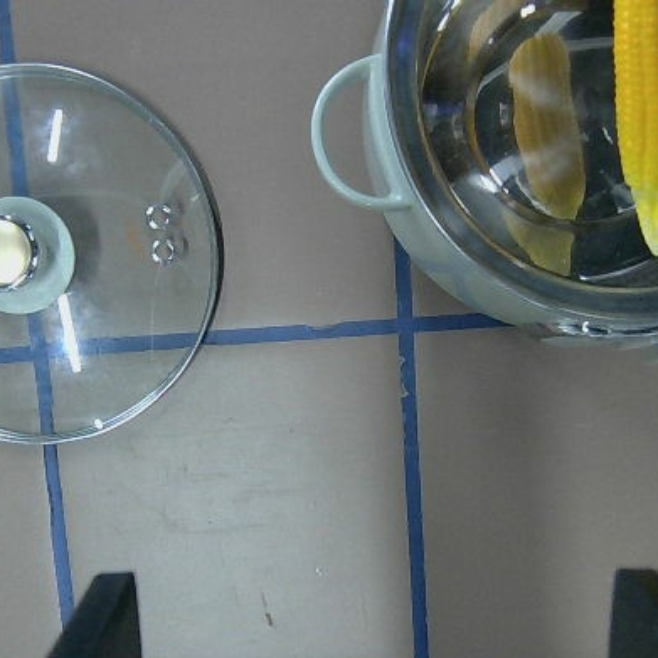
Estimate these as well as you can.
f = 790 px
Given the gripper's current pointing direction, how far ahead of the fingertips is the pot near x=450, y=192? Give it in cm. A rough figure will do.
around 23 cm

Per the end effector's camera, does it need to go up or down to point at the pot near x=450, y=192?
up

The pot near x=450, y=192 on the left side of the tool? True or false?
false

